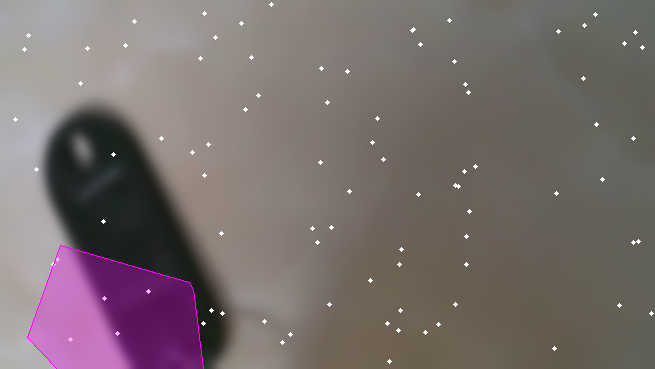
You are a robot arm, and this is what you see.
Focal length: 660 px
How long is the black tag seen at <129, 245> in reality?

approx. 4.5 cm

